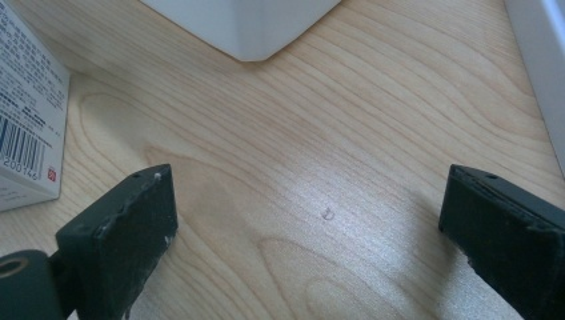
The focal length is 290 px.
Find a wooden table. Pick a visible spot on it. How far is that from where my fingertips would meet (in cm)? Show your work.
Where the fingertips would meet: at (304, 176), depth ≈ 11.2 cm
Wooden table: at (320, 134), depth ≈ 11.6 cm
Ahead = object depth - fingertip depth = 11.6 - 11.2 = 0.4 cm
Right of the fingertips ≈ 0.7 cm
Down from the fingertips ≈ -1.7 cm
Distance = √(ahead² + right² + down²) = √(0.4² + 0.7² + (-1.7)²) = 1.9 cm
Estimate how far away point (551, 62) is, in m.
0.120
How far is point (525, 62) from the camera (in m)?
0.132
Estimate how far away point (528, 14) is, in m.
0.135
